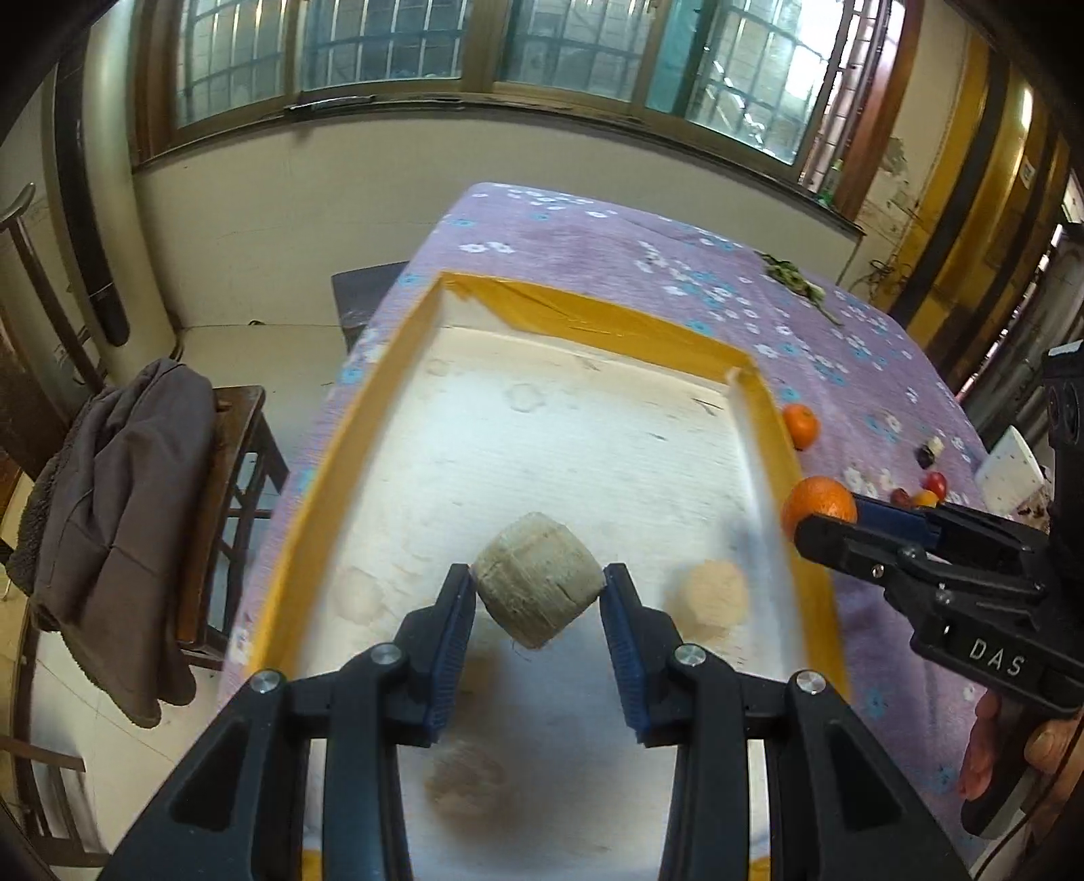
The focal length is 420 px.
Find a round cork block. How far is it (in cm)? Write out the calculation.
Pixel: (536, 576)
Edge pixels: (492, 615), (578, 539)
Apparent span = √((578 − 492)² + (615 − 539)²) = 115 px
Actual span ≈ 3.0 cm
Distance from the camera = focal length × actual span / apparent span = 420 × 3.0 / 115 = 11.0 cm
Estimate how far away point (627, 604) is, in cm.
9.6
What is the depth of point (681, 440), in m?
0.253
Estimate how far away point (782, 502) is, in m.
0.211
